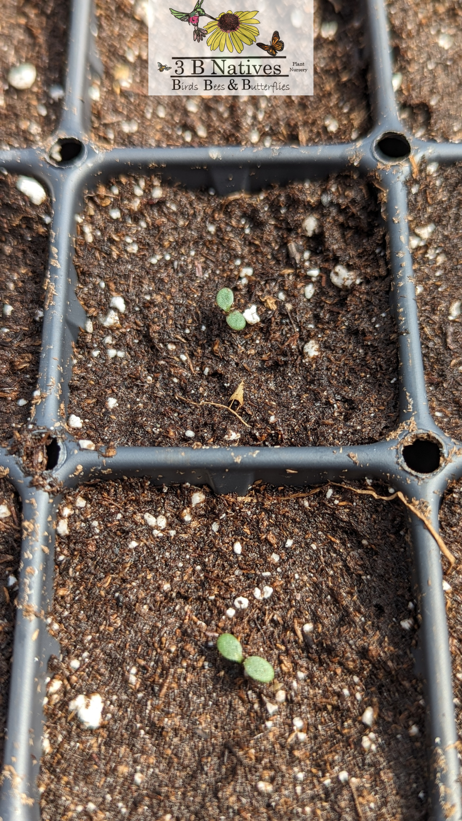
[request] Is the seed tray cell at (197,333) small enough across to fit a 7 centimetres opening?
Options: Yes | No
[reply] Yes
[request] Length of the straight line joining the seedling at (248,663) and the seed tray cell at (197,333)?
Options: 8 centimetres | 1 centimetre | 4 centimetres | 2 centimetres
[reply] 4 centimetres
